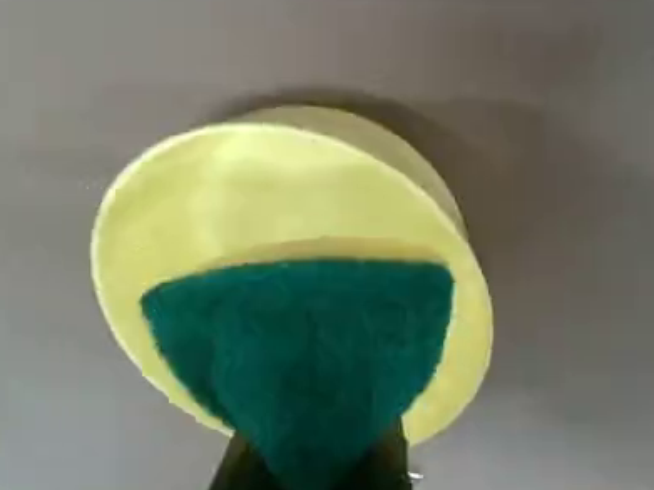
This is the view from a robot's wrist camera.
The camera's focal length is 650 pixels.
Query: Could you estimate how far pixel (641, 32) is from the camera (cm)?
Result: The camera is 16.5 cm from pixel (641, 32).
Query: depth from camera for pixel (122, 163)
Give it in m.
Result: Its depth is about 0.226 m.
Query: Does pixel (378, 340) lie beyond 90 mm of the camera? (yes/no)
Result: yes
